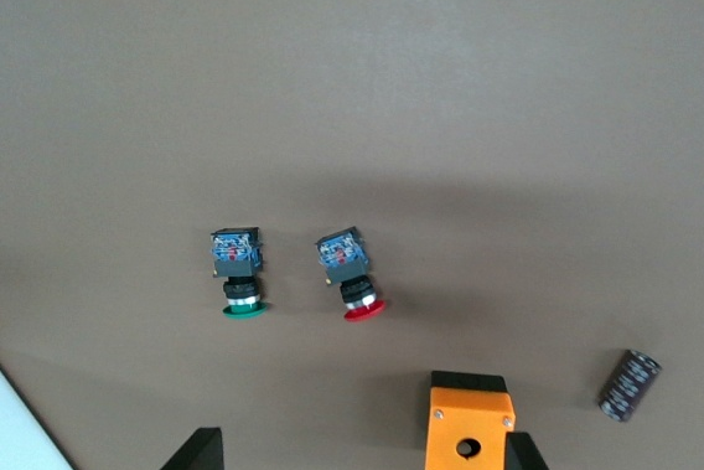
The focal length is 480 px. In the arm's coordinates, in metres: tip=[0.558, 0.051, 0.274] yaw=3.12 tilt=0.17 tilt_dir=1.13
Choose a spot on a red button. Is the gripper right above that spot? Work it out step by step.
Red button: pixel (351, 273)
Going straight down, the gripper lands at: (405, 251)
Offset right in the image ≈ -0.045 m
Offset up in the image ≈ -0.012 m
Image right, in the arm's axes = (cos(yaw), sin(yaw)) = (cos(3.12), sin(3.12)) = (-1.000, 0.022)
Image up, in the arm's axes = (-sin(yaw), cos(yaw)) = (-0.022, -1.000)
Move = offset right × image right + offset up × image up = -0.045 × (-1.000, 0.022) + (-0.012) × (-0.022, -1.000) = (0.045, 0.011) m
Goal = tip + move = (0.558, 0.051) + (0.045, 0.011) = (0.603, 0.062) m
Distance to move = √(0.045² + 0.011²) = 0.046 m
Lined up (within 0.02 m)? 0.046 ≥ 0.02, so no
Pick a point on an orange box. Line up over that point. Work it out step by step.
Orange box: pixel (469, 440)
Going straight down, the gripper lands at: (405, 251)
Offset right in the image ≈ 0.057 m
Offset up in the image ≈ -0.164 m
Image right, in the arm's axes = (cos(yaw), sin(yaw)) = (cos(3.12), sin(3.12)) = (-1.000, 0.022)
Image up, in the arm's axes = (-sin(yaw), cos(yaw)) = (-0.022, -1.000)
Move = offset right × image right + offset up × image up = 0.057 × (-1.000, 0.022) + (-0.164) × (-0.022, -1.000) = (-0.053, 0.165) m
Goal = tip + move = (0.558, 0.051) + (-0.053, 0.165) = (0.505, 0.216) m
Distance to move = √((-0.053)² + 0.165²) = 0.173 m
Lined up before the move (within 0.02 m)? 0.173 ≥ 0.02, so no
